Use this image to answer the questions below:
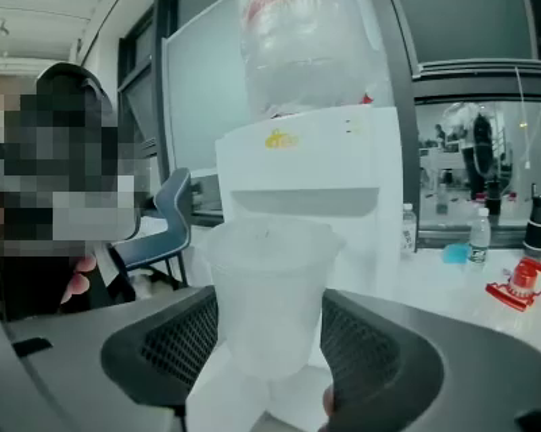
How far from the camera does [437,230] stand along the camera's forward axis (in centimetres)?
77.5

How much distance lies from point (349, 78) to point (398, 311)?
1.189ft

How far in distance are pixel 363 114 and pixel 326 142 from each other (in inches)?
2.23

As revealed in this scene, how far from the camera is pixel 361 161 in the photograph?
8.86 inches

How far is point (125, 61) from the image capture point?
1.762 metres

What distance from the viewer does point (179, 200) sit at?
0.935 meters

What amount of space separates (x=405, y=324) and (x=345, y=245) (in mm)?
243

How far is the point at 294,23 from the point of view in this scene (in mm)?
251

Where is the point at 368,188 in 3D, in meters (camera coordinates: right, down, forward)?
(0.119, -0.032, 0.231)

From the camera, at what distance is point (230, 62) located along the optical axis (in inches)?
41.84

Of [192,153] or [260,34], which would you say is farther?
[192,153]

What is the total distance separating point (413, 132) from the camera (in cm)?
62.7

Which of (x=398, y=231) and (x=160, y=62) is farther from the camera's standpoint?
(x=160, y=62)

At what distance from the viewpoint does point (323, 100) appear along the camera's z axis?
317mm

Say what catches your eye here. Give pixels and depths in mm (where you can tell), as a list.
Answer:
- clear plastic cup (267, 294)
- dispenser (310, 178): 266 mm

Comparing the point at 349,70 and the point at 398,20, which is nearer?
the point at 349,70

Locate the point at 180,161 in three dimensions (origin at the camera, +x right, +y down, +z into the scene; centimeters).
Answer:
(-73.7, -43.7, 154.6)

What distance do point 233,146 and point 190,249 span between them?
0.950 metres
